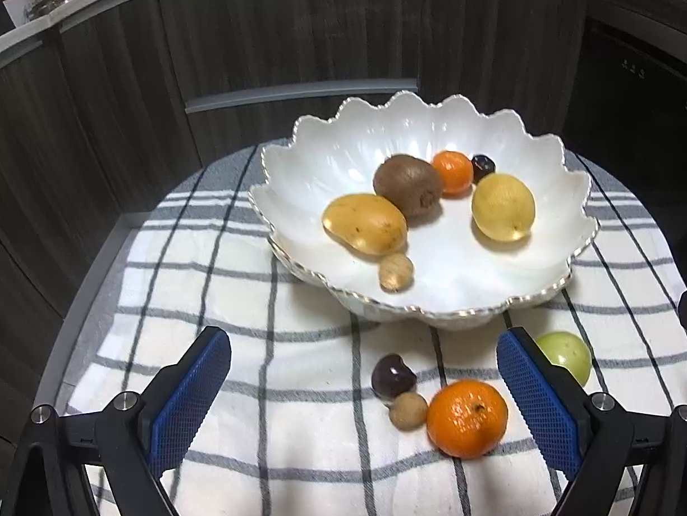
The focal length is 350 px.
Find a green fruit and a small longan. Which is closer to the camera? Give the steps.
Green fruit: pixel (567, 354), depth: about 17.1 cm
Small longan: pixel (396, 270), depth: about 24.4 cm
Compare the depths: 17.1 < 24.4
Closer to the camera: green fruit
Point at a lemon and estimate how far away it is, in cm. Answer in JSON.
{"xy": [503, 206], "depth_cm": 25.4}
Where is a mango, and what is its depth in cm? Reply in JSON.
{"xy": [364, 223], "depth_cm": 26.3}
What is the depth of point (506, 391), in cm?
20.0
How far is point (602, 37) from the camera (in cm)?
52.5
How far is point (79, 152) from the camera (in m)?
0.735
